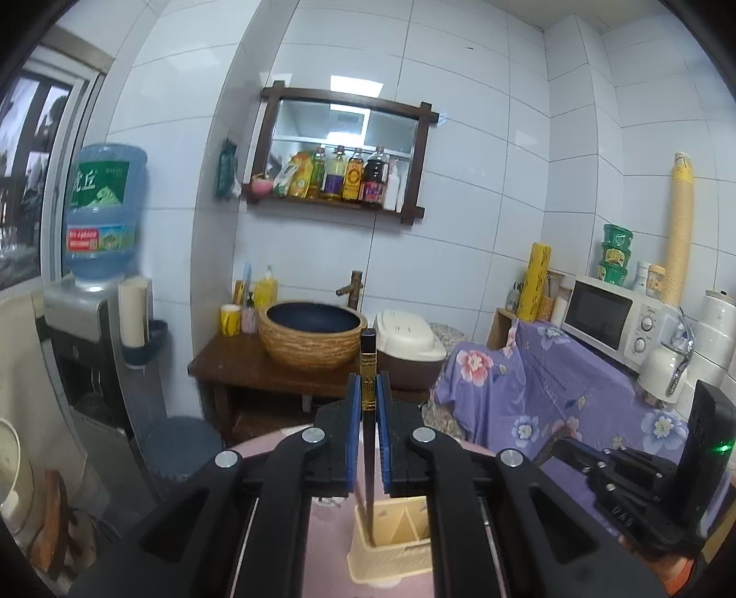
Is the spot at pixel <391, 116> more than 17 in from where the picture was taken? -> Yes.
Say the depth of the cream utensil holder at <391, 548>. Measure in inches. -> 9.0 in.
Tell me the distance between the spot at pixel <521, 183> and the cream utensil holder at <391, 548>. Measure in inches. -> 59.4 in.
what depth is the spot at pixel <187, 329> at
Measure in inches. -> 30.7 in.
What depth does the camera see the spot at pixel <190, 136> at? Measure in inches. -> 24.0 in.
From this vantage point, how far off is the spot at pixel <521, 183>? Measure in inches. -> 46.3 in.
